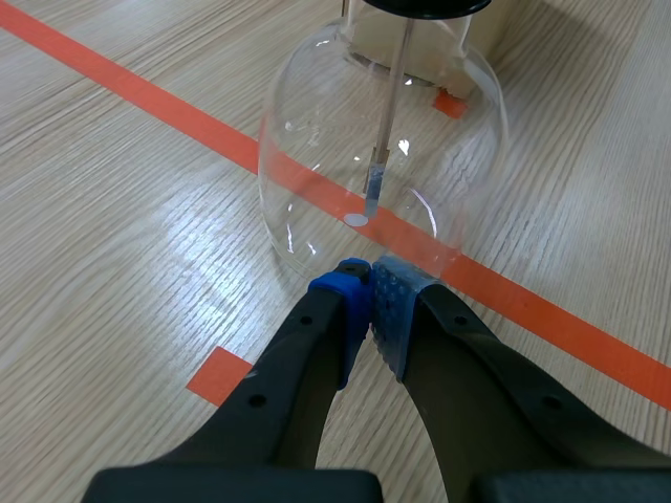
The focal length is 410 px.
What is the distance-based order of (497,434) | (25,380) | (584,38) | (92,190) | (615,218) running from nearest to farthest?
1. (497,434)
2. (25,380)
3. (92,190)
4. (615,218)
5. (584,38)

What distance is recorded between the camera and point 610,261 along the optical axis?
209mm

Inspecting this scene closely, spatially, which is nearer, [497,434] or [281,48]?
[497,434]

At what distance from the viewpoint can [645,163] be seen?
25.1 cm

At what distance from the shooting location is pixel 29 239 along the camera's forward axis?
187mm

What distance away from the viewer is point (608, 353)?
18.2 cm

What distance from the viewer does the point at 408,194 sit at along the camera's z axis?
0.22 m

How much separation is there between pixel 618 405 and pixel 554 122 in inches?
7.06

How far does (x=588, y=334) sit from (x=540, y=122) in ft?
0.48

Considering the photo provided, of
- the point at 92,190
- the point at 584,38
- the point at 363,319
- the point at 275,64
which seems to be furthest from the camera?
the point at 584,38

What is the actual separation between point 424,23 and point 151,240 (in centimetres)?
15.0

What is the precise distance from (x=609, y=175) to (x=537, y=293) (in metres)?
0.11

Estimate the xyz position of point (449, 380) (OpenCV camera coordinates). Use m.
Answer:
(0.024, 0.026, 0.089)

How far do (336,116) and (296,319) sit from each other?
0.606 feet

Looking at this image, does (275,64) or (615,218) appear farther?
(275,64)

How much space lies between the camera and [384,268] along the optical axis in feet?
0.39

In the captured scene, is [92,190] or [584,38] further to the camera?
[584,38]

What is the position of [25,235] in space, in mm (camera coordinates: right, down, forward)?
(-145, -11, 188)

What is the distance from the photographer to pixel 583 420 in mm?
63

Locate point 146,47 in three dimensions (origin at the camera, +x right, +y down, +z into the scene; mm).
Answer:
(-127, -140, 268)

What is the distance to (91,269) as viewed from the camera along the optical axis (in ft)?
0.60

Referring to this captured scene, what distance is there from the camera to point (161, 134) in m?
0.23

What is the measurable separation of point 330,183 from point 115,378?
0.441 feet
